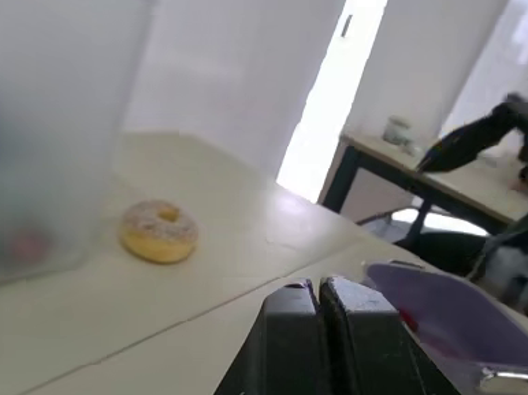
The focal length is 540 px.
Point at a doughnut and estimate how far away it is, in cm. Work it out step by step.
Position in the image: (155, 231)
Endpoints: (124, 217), (194, 247)
Size in pixels = √((194 − 124)² + (247 − 217)²) = 76 px
Actual size ≈ 7.2 cm
Distance = focal length × actual size ÷ size in pixels = 540 × 7.2 ÷ 76 = 51.2 cm
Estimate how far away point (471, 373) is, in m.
0.385
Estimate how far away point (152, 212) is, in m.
0.519
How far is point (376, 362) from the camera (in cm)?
6.7
